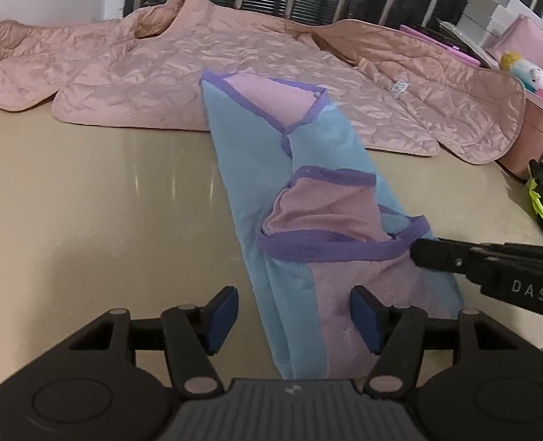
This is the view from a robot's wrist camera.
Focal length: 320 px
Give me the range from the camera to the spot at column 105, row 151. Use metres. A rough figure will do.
It's roughly 0.26 meters from the lens.
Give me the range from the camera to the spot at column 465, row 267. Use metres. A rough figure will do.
It's roughly 0.16 meters from the lens.
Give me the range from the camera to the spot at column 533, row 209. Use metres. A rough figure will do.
It's roughly 0.36 meters from the lens.
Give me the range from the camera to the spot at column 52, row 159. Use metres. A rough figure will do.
It's roughly 0.24 meters from the lens.
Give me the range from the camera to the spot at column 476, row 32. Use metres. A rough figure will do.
It's roughly 0.60 meters from the lens.
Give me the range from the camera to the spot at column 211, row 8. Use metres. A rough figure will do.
It's roughly 0.62 meters from the lens.
